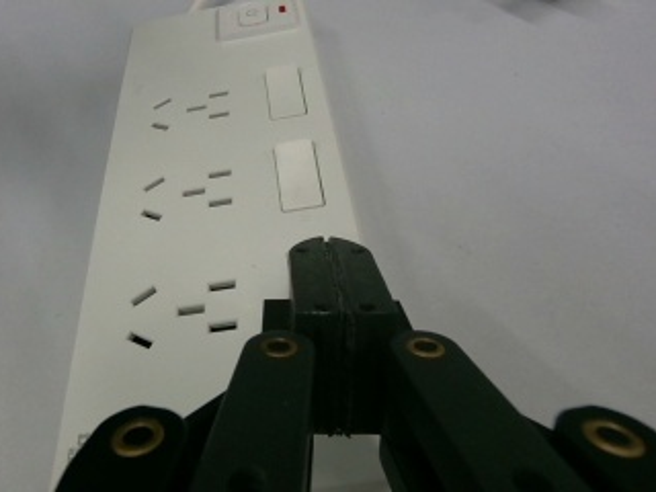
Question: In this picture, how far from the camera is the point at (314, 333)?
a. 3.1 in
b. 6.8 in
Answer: a. 3.1 in

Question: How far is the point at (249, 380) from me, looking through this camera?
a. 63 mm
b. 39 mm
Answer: a. 63 mm

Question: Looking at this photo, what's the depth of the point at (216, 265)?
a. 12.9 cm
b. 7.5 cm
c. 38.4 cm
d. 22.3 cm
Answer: a. 12.9 cm

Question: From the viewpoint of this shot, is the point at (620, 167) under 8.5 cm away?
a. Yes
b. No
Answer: b. No

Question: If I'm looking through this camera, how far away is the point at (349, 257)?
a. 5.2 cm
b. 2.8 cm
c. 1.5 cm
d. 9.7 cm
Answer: d. 9.7 cm

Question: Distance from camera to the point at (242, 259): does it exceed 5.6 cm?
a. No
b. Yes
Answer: b. Yes

